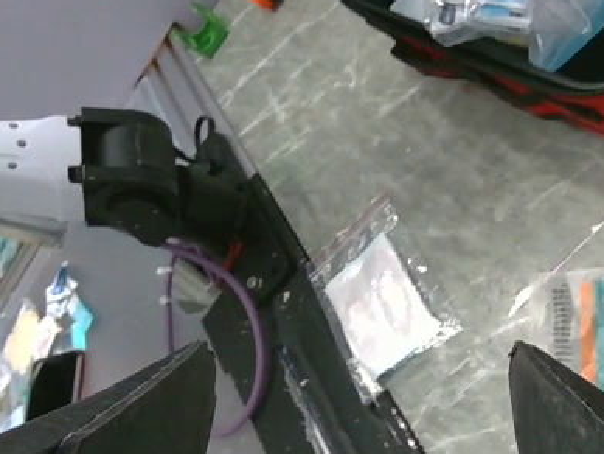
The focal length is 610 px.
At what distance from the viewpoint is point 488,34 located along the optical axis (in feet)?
1.010

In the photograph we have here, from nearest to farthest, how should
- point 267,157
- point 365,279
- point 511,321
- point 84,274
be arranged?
point 511,321, point 365,279, point 267,157, point 84,274

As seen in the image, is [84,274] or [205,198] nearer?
[205,198]

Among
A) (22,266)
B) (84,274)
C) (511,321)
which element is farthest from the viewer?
(22,266)

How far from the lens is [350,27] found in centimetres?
53.2

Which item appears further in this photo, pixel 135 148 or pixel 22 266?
pixel 22 266

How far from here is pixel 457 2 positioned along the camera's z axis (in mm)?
298

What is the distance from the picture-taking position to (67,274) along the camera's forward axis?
793mm

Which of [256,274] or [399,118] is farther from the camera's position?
[256,274]

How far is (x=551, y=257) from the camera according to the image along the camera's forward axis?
34.5cm

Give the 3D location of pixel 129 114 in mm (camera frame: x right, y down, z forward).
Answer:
(-127, -83, 486)

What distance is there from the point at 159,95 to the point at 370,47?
1.070 feet

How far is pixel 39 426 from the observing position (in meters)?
0.095

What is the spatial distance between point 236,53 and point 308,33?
10.6cm

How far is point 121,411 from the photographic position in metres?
0.099

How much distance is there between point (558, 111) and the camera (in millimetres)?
316

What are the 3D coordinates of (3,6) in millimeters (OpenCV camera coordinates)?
(-297, -219, 677)

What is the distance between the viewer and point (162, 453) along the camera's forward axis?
11.4 centimetres

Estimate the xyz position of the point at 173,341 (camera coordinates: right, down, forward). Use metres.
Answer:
(-0.121, 0.109, 0.594)

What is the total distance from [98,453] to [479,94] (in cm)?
37.8

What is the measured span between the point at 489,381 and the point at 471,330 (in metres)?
0.035

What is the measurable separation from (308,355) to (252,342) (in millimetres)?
64

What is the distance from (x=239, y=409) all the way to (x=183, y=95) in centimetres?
36.3
